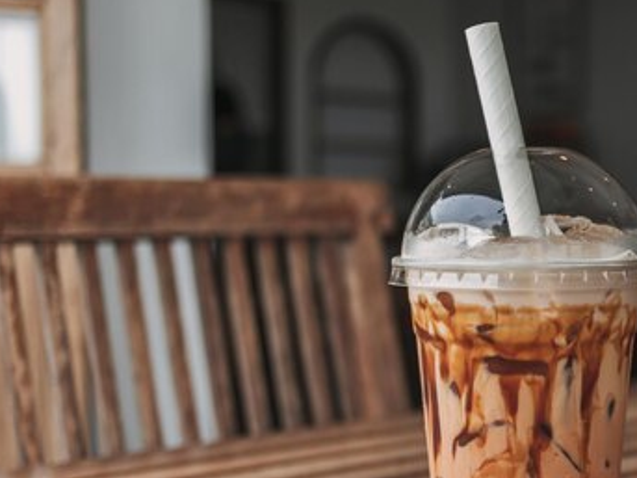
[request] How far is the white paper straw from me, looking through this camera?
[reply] ~627 mm
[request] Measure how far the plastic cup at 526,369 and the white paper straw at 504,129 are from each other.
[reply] ~89 mm
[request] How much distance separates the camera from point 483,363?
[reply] ~611 mm
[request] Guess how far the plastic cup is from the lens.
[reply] ~609 mm
